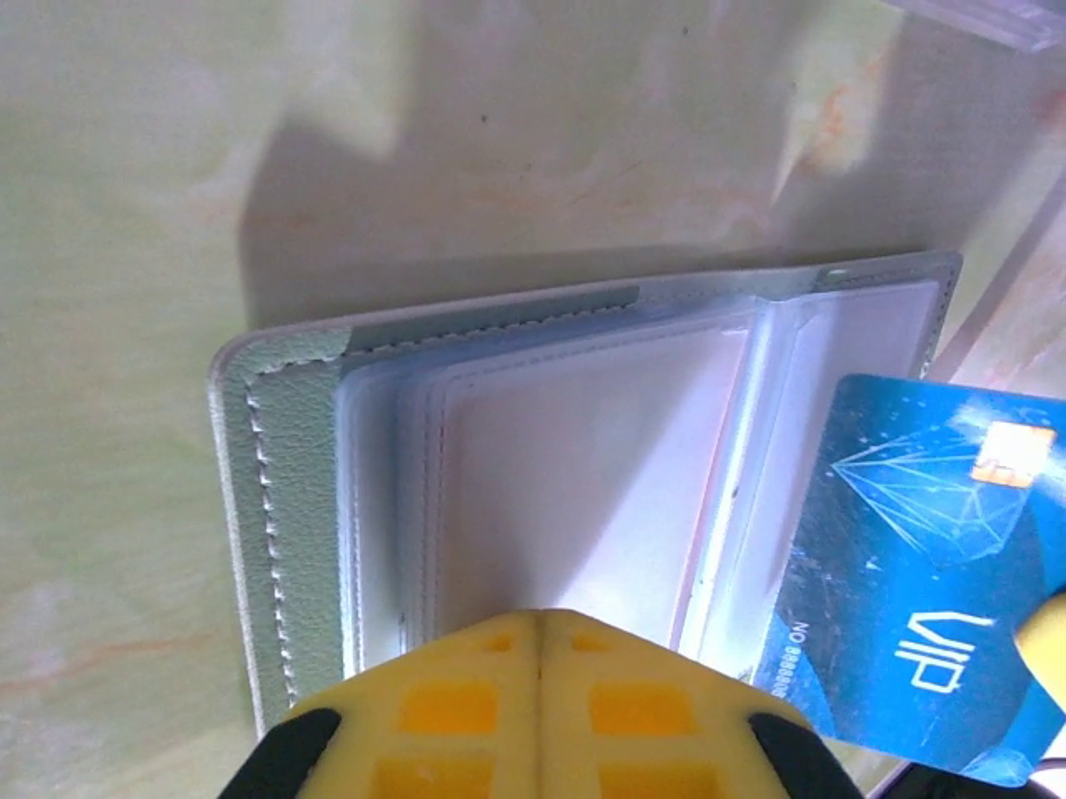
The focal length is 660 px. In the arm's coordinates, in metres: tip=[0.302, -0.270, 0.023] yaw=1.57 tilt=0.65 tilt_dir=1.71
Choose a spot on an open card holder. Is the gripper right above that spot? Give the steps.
Open card holder: at (550, 451)
Going straight down, the gripper lands at: (540, 603)
Gap right in the image ≈ 0.001 m
Gap up in the image ≈ 0.026 m
Image right, in the arm's axes = (cos(yaw), sin(yaw)) = (cos(1.57), sin(1.57)) = (0.001, 1.000)
Image up, in the arm's axes = (-sin(yaw), cos(yaw)) = (-1.000, 0.001)
Move = gap right × image right + gap up × image up = 0.001 × (0.001, 1.000) + 0.026 × (-1.000, 0.001) = (-0.026, 0.001) m
Goal = tip + move = (0.302, -0.270) + (-0.026, 0.001) = (0.276, -0.269) m
Distance to move = √((-0.026)² + 0.001²) = 0.026 m
Lined up (within 0.02 m)? 0.026 ≥ 0.02, so no
